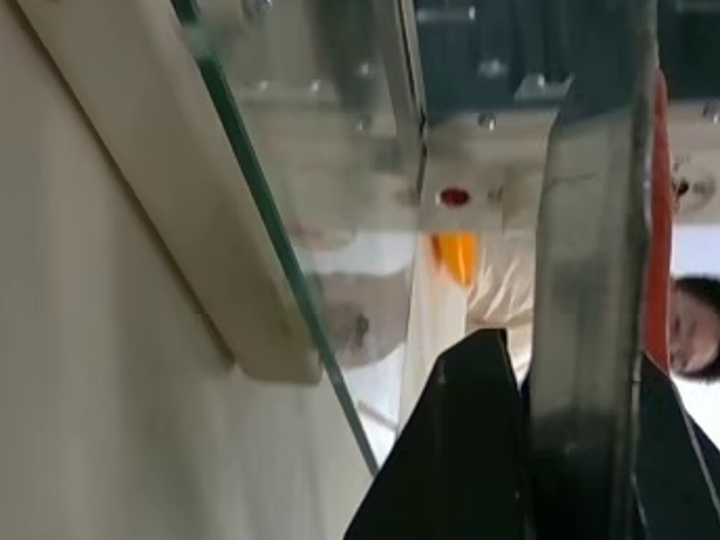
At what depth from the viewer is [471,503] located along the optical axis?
0.205ft

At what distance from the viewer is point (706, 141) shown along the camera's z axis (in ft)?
1.087

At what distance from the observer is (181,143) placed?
0.478 feet

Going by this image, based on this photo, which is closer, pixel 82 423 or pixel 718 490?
pixel 718 490

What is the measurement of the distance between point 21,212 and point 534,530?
93 millimetres

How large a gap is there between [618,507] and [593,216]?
0.023 metres

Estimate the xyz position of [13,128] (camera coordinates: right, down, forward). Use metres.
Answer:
(-0.049, -0.020, 0.125)

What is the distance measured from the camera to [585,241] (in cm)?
6.6

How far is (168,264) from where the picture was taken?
0.564 ft

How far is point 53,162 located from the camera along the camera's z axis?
0.440ft

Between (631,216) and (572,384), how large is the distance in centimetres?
1.4

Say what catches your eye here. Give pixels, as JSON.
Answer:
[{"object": "lowered door", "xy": [250, 53]}]

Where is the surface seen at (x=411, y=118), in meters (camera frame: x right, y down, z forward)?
(0.023, -0.067, 0.366)

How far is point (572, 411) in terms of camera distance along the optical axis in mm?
64

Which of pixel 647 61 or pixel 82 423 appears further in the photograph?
pixel 82 423

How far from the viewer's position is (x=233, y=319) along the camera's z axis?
18.7cm
